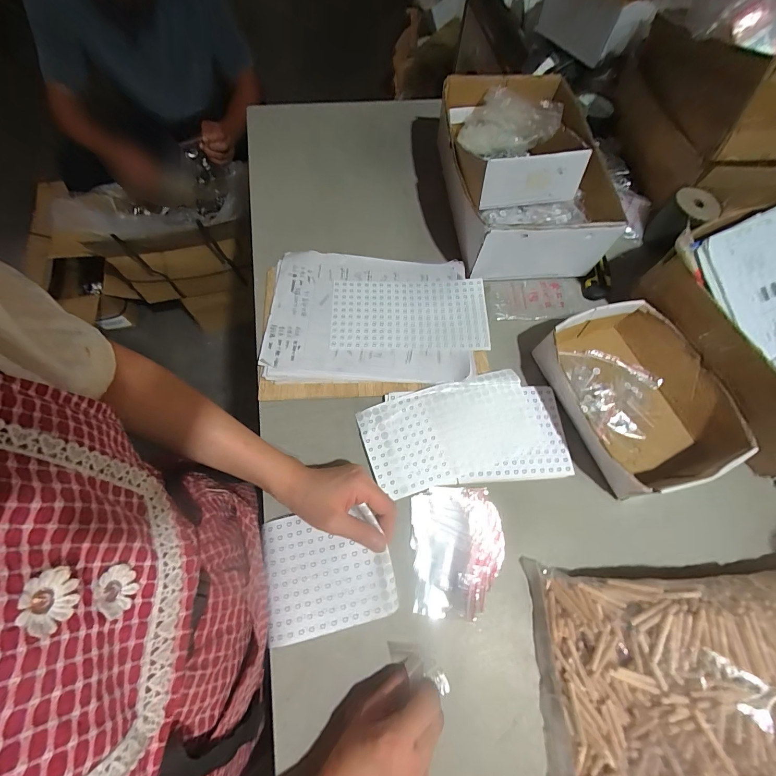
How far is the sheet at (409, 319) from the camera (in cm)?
53.2
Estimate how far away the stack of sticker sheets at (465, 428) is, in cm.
46.3
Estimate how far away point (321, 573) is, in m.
0.362
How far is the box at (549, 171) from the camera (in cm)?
56.5
